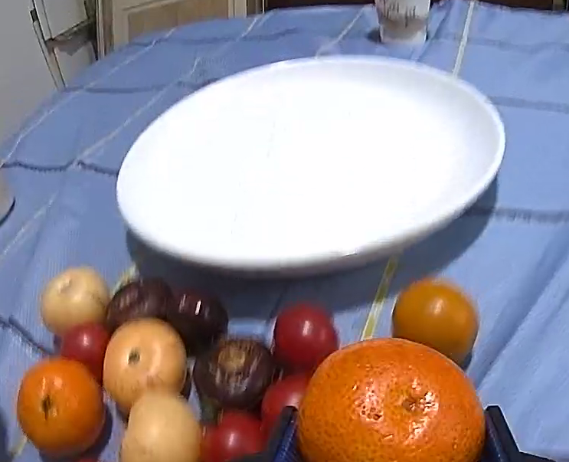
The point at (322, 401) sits 10 cm from the camera.
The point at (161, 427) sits 16 cm from the camera.
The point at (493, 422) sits 10 cm from the camera.
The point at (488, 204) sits 27 cm from the camera.
